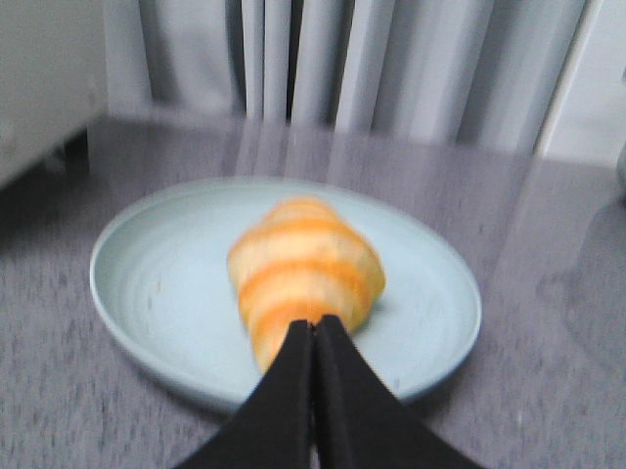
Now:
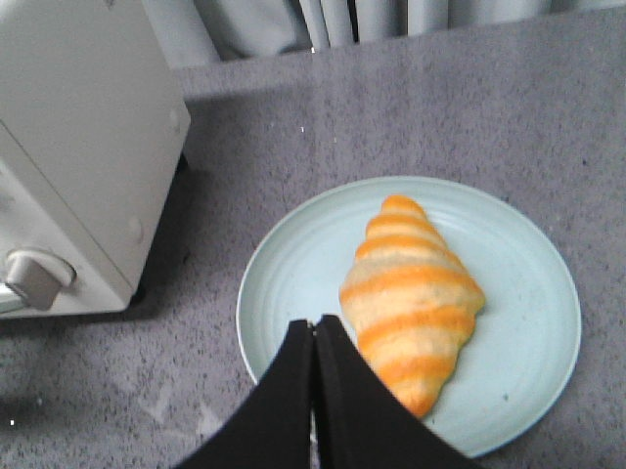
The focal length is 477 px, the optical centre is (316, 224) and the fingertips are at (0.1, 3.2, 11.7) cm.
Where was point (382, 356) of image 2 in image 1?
[267, 298]
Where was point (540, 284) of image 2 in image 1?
[440, 295]
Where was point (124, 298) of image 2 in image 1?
out of view
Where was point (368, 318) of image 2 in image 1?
[258, 263]
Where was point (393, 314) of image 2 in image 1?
[288, 259]
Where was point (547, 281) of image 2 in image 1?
[448, 294]
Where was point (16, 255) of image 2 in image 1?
out of view
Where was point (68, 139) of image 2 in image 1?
out of view
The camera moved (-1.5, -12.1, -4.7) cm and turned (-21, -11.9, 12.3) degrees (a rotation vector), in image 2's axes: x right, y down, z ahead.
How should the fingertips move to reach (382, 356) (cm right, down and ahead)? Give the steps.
In image 1: (267, 298)
Lens distortion: small
Corrected for the turn = (267, 298) rotated by (21, 11.9, -12.3) degrees = (365, 120)
Parallax in y = 120 - 356 = -236 px
Pixels from centre = 120 - 224 = -104 px
Depth = (focal length * move down - pixels from centre * move ahead) / parallax = (477 * (-12.1) - (-104) * (-4.7)) / (-236) = (-5771.7 - 488.8) / (-236) = -6260.5 / (-236) = 26.5 cm
Right of the camera = (x - centre x) * depth / focal length = (382 - 316) * 26.5 / 477 = 3.7 cm
Down from the camera = (y - centre y) * depth / focal length = (356 - 224) * 26.5 / 477 = 7.3 cm
From the fingertips = (right, down, depth) - fingertips = (3.7, 7.3, 26.5) - (0.1, 3.2, 11.7) = (3.6, 4.1, 14.8) cm
Would closing now pinch that exact spot? no
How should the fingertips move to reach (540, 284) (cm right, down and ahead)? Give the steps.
In image 1: (440, 295)
Lens distortion: small
Corrected for the turn = (440, 295) rotated by (21, 11.9, -12.3) degrees = (553, 74)
Parallax in y = 74 - 284 = -210 px
Pixels from centre = 74 - 224 = -150 px
Depth = (focal length * move down - pixels from centre * move ahead) / parallax = (477 * (-12.1) - (-150) * (-4.7)) / (-210) = (-5771.7 - 705) / (-210) = -6476.7 / (-210) = 30.8 cm
Right of the camera ≈ 14.3 cm
Down from the camera ≈ 3.9 cm
From the fingertips = (right, down, depth) - fingertips = (14.3, 3.9, 30.8) - (0.1, 3.2, 11.7) = (14.2, 0.7, 19.1) cm
Would closing now pinch that exact spot? no
